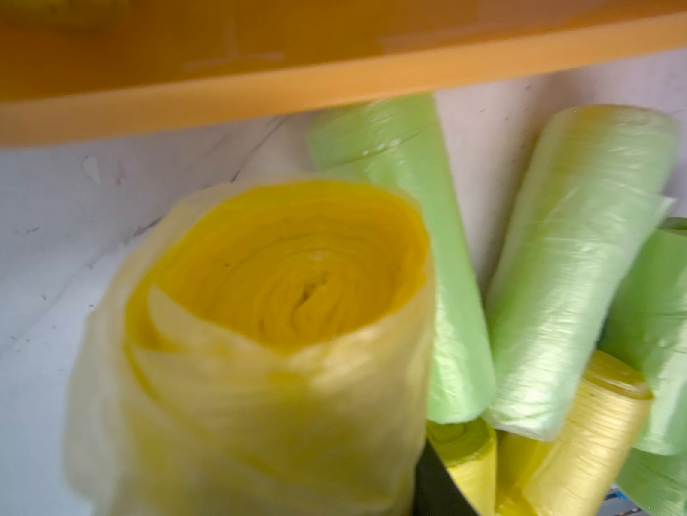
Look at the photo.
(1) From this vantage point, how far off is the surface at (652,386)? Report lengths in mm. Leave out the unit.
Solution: 156
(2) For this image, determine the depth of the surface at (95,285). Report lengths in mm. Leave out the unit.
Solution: 133
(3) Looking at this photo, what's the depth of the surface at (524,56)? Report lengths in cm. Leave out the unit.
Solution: 7.2
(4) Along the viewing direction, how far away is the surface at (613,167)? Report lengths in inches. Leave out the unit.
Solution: 4.7
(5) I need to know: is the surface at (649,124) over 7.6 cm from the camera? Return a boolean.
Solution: True
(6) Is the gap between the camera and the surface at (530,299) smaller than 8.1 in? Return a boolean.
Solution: True
